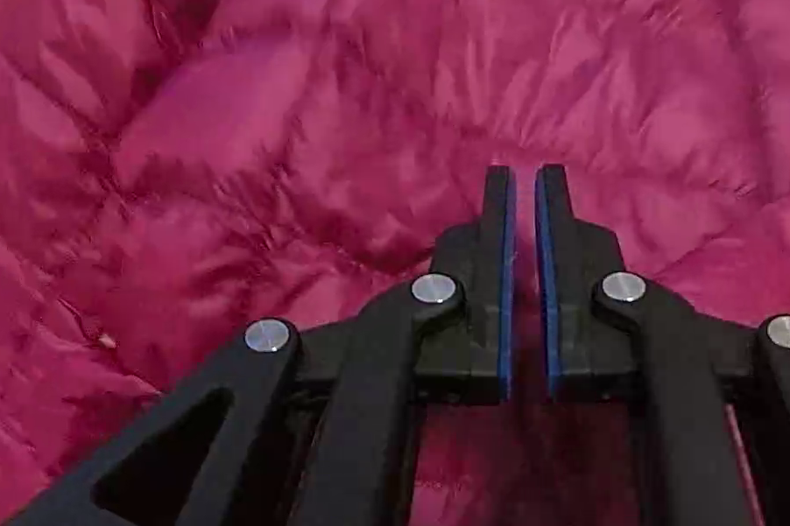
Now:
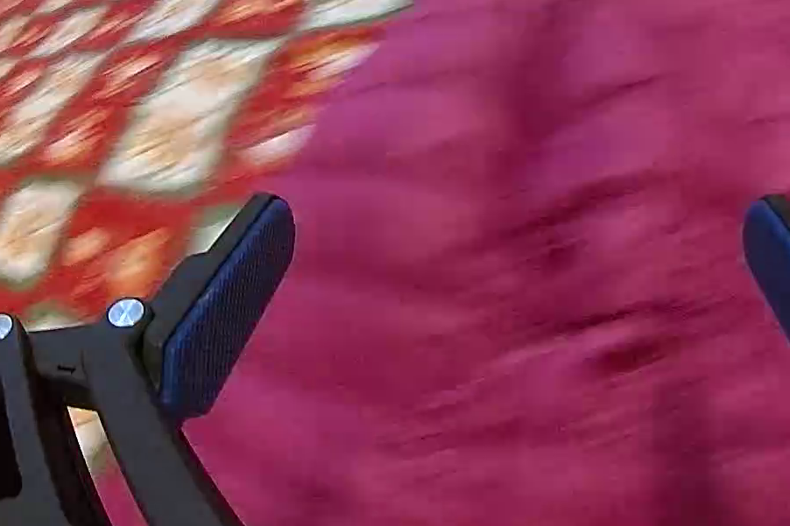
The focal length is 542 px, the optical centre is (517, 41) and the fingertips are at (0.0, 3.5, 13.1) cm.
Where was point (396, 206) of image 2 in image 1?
[14, 104]
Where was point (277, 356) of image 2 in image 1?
out of view
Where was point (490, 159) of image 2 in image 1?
[128, 76]
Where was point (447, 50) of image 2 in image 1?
out of view
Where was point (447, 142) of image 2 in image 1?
[88, 34]
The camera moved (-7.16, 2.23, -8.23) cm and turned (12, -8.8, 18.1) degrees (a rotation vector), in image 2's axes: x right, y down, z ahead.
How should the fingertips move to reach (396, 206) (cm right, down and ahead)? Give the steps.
Match in image 1: (14, 104)
Lens distortion: too large to triangulate
Depth: about 19.8 cm
Right of the camera: about -4.7 cm
Down from the camera: about 6.3 cm
Offset = (right, down, depth) - fingertips = (-4.7, 6.3, 19.8) - (0.0, 3.5, 13.1) = (-4.7, 2.8, 6.7) cm
Between the fingers? no
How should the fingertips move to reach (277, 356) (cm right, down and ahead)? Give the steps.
Match in image 1: out of view, so can't triangulate
Depth: about 16.5 cm
Right of the camera: about -9.1 cm
Down from the camera: about 11.9 cm
Offset = (right, down, depth) - fingertips = (-9.1, 11.9, 16.5) - (0.0, 3.5, 13.1) = (-9.1, 8.4, 3.4) cm
Between the fingers? no
